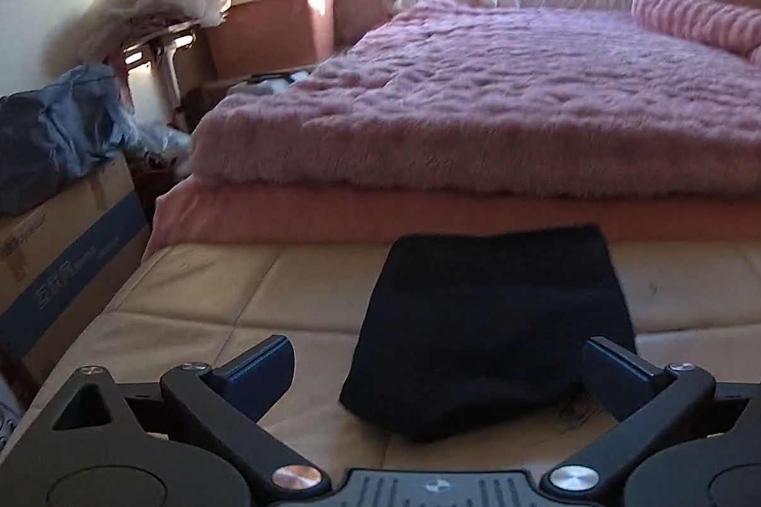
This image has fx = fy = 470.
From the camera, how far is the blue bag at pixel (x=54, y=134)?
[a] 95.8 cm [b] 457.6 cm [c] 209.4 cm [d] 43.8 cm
a
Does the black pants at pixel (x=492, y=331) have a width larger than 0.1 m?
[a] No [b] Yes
b
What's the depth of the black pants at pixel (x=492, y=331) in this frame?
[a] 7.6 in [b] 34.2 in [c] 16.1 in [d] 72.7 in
c
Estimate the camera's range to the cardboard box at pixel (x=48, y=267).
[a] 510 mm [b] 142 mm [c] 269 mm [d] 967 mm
d
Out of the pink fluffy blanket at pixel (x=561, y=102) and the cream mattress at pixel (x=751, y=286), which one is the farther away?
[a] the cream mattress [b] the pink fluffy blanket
b
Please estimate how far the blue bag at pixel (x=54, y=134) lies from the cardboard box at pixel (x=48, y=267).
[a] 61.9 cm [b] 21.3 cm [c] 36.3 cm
c
